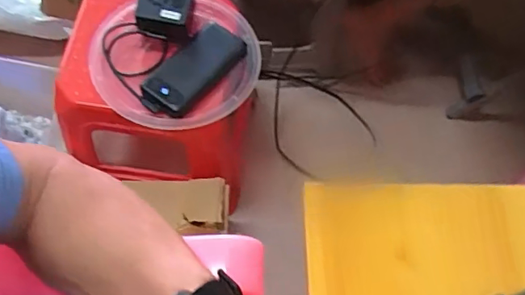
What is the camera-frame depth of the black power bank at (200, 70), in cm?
72.8
